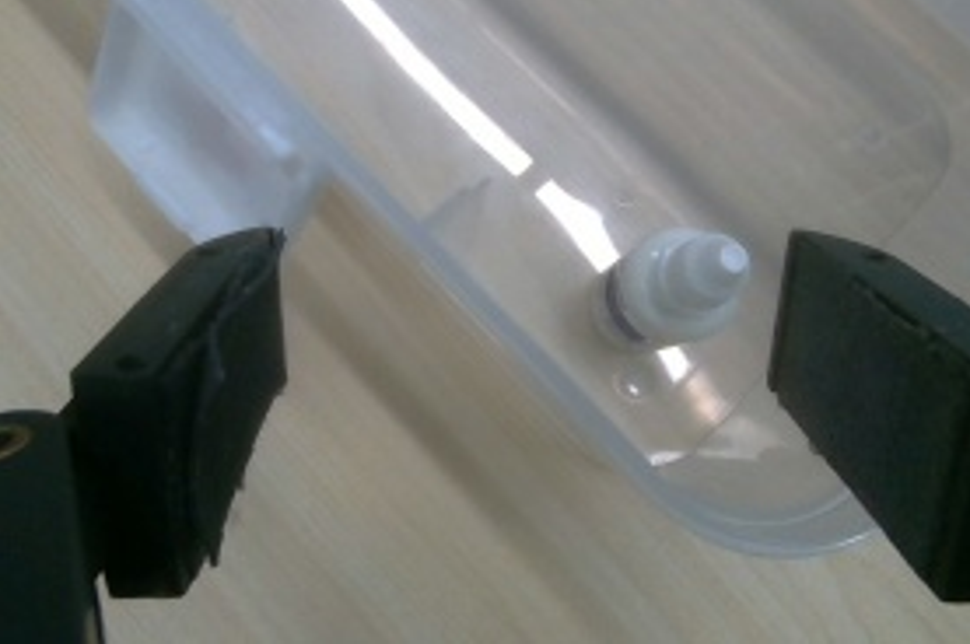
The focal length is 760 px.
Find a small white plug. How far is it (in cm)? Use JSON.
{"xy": [670, 288], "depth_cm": 18.6}
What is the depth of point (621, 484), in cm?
23.6
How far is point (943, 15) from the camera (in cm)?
27.3
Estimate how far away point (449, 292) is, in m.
0.248
